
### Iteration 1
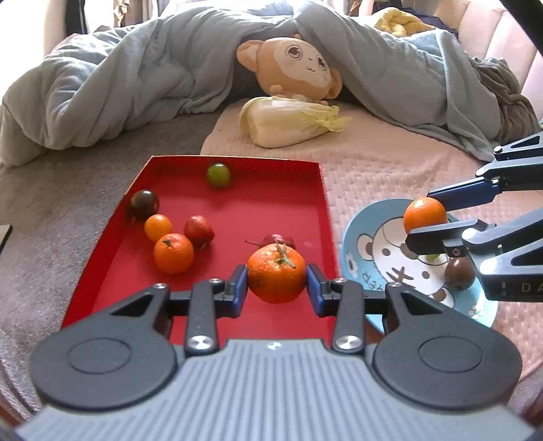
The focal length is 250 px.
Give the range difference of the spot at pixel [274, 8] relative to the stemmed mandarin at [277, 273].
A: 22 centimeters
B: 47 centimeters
B

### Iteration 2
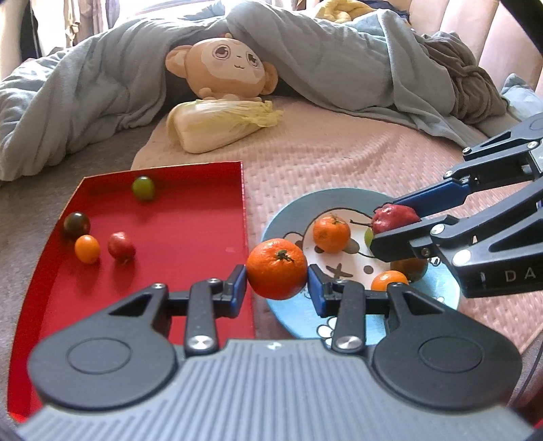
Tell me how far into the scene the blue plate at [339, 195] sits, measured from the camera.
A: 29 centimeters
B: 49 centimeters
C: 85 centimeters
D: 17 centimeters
A
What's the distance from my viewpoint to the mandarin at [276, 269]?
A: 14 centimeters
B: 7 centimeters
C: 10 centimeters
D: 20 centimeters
A
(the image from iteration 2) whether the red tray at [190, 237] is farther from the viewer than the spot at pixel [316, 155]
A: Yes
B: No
B
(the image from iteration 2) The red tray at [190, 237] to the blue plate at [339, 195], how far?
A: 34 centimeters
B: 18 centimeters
B
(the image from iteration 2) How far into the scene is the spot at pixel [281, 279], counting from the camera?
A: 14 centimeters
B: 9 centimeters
A
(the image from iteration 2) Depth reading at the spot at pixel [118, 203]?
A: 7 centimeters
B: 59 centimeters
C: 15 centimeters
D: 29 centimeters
D
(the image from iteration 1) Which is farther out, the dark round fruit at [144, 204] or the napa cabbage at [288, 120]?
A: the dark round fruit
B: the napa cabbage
B
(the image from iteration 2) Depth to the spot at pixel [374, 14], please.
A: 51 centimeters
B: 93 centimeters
A
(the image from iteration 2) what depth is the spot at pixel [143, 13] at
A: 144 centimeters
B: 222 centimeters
A
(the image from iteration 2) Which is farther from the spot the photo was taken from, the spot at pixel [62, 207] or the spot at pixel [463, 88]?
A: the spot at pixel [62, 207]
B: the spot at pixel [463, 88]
B
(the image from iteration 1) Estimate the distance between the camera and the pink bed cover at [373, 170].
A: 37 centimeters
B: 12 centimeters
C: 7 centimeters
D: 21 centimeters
A
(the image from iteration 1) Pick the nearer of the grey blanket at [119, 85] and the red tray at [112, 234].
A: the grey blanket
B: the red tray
B
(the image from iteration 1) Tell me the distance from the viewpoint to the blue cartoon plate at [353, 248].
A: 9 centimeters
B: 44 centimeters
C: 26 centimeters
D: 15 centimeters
C
